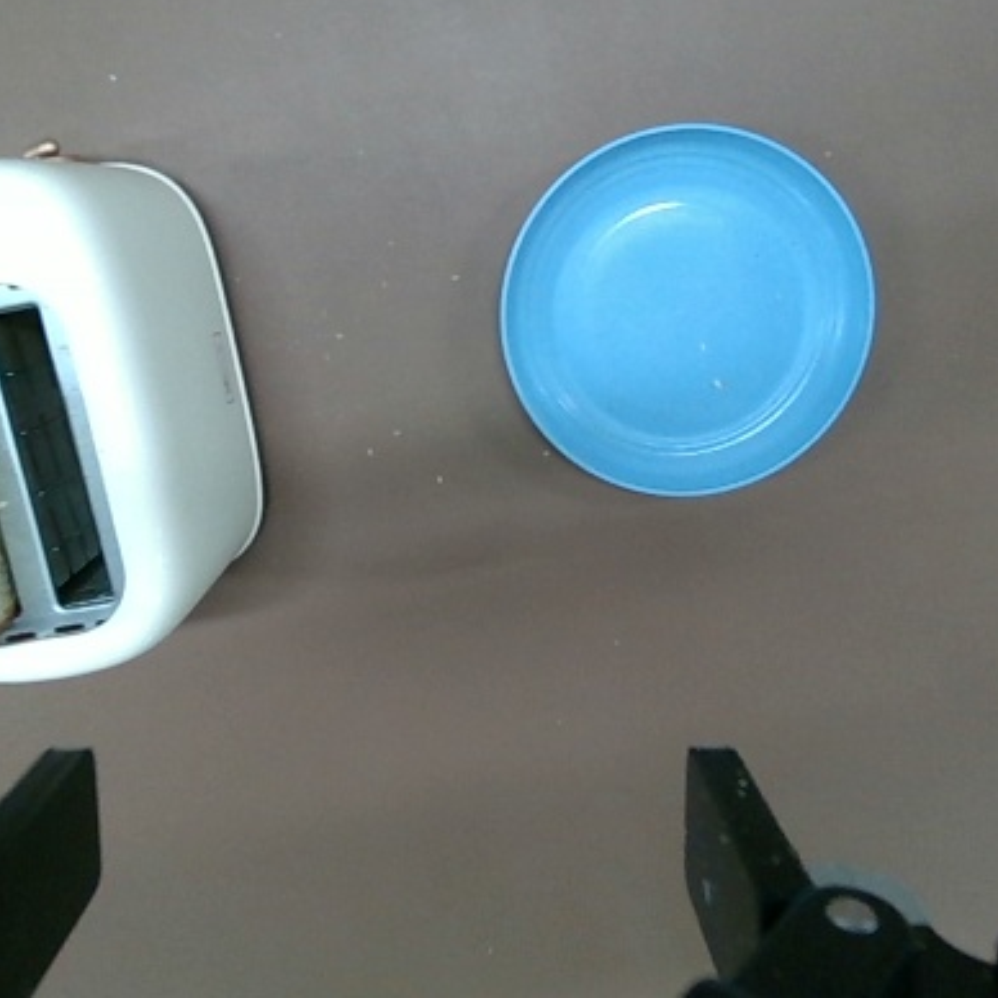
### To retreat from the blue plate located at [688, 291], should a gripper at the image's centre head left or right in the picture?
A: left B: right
A

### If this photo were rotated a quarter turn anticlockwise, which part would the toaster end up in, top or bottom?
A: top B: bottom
B

